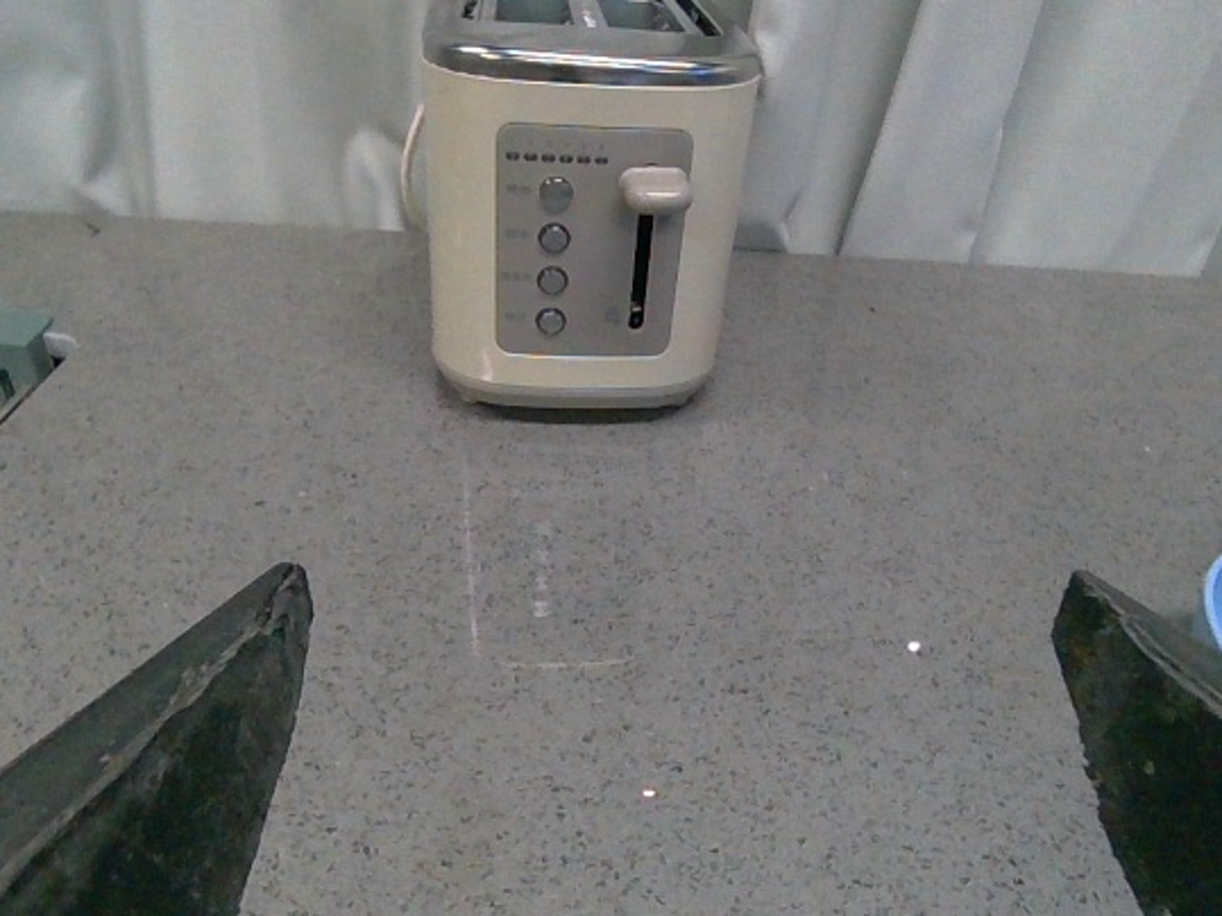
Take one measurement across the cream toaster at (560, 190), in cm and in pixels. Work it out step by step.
Real size: about 14.3 cm
Edges: (429, 190), (737, 190)
Size in the image = 737 - 429 = 308 px
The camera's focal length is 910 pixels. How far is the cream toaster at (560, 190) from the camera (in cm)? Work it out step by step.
Distance = focal length * real size / size in the image = 910 * 14.3 / 308 = 42.2 cm
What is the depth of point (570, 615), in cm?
36.7
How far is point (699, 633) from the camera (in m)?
0.36
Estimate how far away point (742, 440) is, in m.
0.48
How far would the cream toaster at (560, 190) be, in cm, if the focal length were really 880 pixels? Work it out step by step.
Distance = focal length * real size / size in the image = 880 * 14.3 / 308 = 40.9 cm
